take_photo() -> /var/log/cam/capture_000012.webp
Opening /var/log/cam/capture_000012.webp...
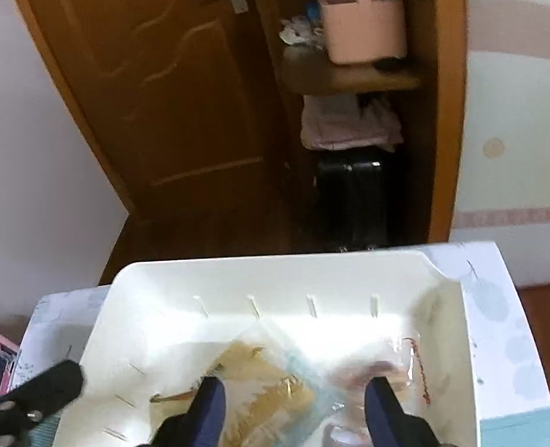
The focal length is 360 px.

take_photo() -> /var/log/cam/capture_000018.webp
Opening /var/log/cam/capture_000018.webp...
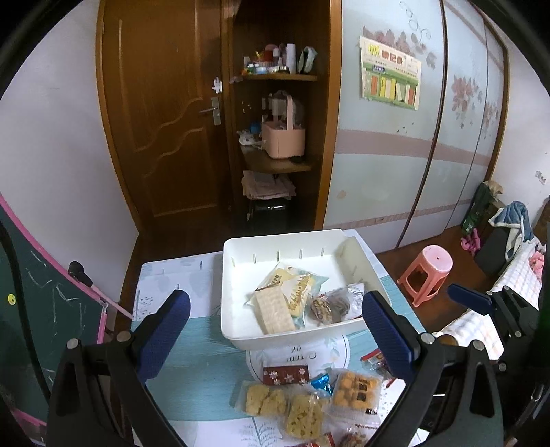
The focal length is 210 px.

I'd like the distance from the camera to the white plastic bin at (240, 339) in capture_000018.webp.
309 mm
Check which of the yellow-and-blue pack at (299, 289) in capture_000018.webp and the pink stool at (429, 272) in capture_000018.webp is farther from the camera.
The pink stool
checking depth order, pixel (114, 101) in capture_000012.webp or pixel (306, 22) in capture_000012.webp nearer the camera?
Pixel (306, 22) in capture_000012.webp
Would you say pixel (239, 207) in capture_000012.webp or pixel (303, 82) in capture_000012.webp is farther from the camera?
Pixel (239, 207) in capture_000012.webp
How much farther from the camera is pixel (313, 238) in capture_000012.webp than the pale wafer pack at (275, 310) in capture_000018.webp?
962 mm
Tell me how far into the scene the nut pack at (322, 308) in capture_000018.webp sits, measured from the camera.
408 mm
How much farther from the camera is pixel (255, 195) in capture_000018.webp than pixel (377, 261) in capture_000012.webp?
920 mm
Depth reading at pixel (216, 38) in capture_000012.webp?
1140 mm
